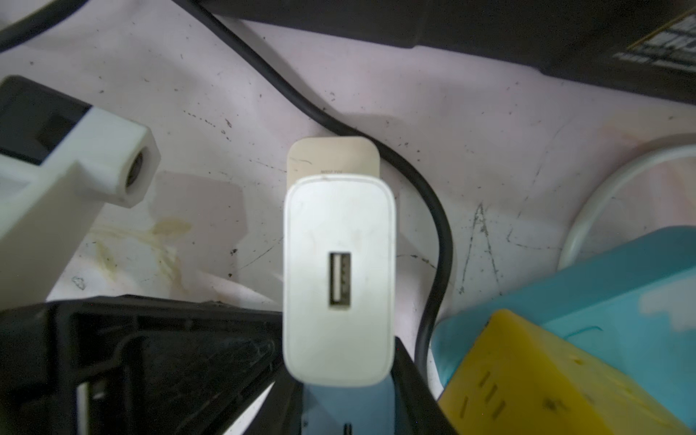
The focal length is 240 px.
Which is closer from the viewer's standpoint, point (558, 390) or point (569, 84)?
point (558, 390)

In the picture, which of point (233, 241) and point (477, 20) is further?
point (233, 241)

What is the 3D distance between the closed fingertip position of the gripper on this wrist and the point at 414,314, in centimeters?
6.5

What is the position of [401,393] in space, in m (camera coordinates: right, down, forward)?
(0.016, 0.048, 0.069)

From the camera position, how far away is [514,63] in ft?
0.452

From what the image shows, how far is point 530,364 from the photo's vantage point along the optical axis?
0.074 meters

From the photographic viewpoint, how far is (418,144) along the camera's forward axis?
0.466 ft

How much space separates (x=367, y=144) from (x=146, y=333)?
0.106m

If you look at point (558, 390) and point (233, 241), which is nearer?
point (558, 390)

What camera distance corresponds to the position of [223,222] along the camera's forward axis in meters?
0.149

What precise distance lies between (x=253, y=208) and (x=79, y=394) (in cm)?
9.6

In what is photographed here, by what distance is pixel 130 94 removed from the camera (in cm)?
15.1

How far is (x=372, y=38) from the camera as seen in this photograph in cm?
13.5

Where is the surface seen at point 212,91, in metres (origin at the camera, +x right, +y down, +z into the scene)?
(-0.080, -0.069, 0.148)

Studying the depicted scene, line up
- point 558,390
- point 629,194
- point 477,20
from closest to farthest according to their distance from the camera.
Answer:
point 558,390 < point 477,20 < point 629,194

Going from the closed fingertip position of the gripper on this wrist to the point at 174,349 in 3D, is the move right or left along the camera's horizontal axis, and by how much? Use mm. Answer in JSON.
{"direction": "left", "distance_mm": 59}

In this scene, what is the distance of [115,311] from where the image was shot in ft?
0.244

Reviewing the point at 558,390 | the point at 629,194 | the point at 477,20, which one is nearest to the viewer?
the point at 558,390

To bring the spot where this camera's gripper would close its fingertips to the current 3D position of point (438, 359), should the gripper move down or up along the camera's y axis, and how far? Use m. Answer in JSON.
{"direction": "down", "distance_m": 0.020}

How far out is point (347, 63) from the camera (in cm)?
14.3

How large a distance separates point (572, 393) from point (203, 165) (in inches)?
7.20

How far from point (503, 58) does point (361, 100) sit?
0.079m

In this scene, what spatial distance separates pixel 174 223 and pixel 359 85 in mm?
138

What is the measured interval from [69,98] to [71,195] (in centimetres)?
3.5

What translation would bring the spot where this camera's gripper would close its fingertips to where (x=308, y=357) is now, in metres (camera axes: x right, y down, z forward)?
(-0.009, -0.019, -0.038)

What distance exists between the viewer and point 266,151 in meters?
0.146

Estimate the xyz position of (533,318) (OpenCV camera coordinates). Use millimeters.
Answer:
(82, 42, 105)
